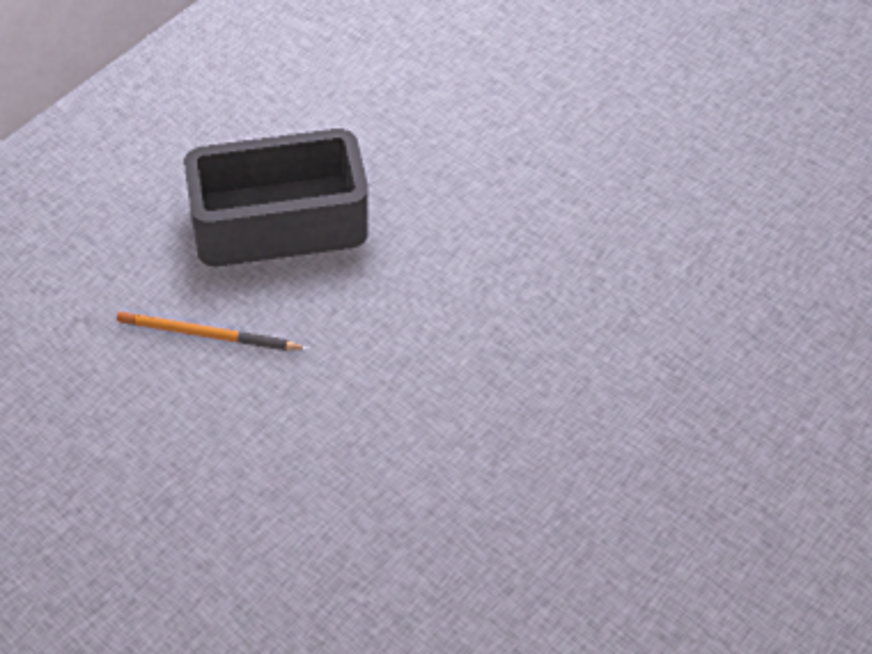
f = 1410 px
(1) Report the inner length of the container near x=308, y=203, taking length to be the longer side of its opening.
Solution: 10.4 cm
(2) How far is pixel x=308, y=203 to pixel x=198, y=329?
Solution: 11.3 cm
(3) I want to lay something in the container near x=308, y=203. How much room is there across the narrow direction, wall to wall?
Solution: 5.2 cm
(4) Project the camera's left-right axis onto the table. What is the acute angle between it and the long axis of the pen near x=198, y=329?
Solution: 10°
